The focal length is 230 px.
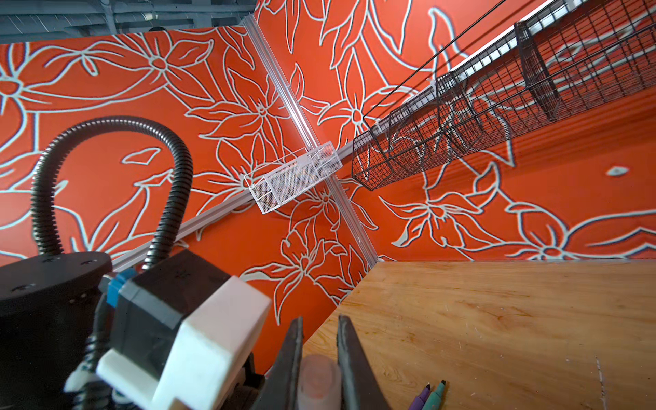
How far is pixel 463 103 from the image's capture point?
465 mm

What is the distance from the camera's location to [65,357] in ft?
0.378

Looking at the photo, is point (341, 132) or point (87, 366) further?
point (341, 132)

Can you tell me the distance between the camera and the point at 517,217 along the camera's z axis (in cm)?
48.8

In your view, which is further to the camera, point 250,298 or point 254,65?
point 254,65

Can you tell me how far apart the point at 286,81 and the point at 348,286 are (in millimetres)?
726

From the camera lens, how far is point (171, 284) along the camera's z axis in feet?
0.271

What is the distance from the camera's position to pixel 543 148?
0.414 metres

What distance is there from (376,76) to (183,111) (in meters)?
0.542

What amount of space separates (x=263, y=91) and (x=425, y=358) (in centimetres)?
83.5

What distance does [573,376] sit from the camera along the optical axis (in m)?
0.284

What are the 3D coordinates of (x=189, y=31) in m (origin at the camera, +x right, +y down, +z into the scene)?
(-0.407, -0.486, 0.713)

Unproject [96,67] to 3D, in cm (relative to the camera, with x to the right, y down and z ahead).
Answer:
(-55.8, -30.7, 57.1)

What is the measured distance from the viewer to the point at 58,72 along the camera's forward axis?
20.93 inches

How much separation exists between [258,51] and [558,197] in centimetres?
92.4

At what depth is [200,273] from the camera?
0.302 feet
